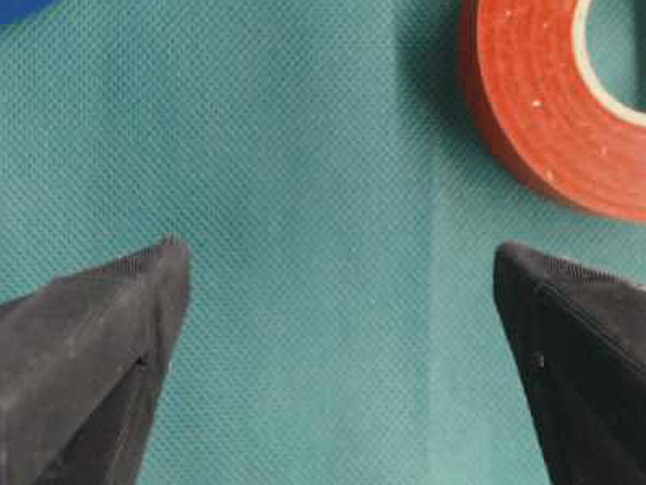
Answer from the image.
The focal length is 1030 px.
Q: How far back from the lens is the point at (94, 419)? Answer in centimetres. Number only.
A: 13.6
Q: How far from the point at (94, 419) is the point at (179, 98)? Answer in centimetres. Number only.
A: 9.1
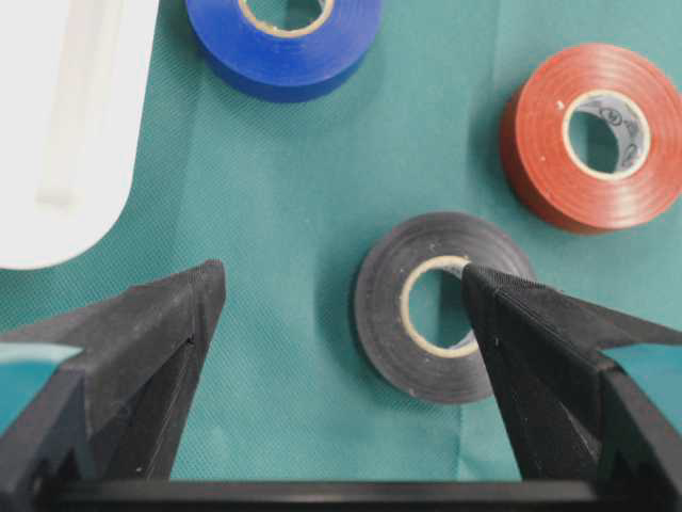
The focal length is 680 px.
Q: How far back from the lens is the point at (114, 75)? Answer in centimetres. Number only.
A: 21.9
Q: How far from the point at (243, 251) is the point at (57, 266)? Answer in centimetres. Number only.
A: 6.7
